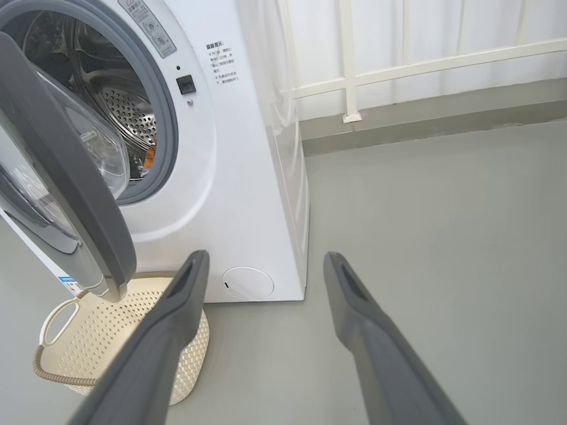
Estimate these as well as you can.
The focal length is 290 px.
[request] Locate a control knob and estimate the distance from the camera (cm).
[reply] not found
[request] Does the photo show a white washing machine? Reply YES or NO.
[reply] YES
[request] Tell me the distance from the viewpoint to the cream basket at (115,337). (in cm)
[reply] approximately 59.3 centimeters
